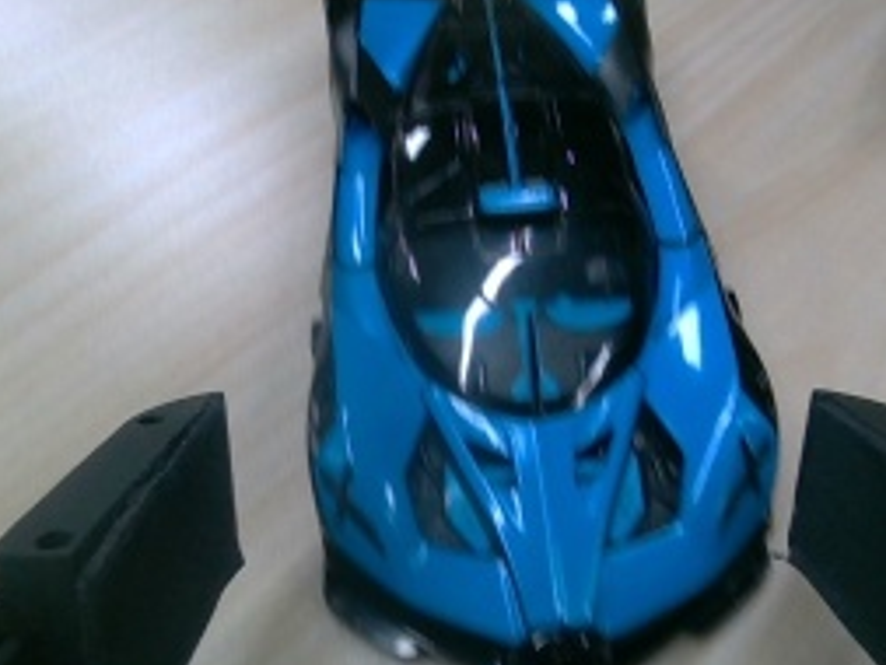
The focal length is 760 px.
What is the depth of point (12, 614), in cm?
6.5
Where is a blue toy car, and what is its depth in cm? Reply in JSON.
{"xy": [544, 421], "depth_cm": 10.8}
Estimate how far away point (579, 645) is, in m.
0.100
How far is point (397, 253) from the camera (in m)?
0.122
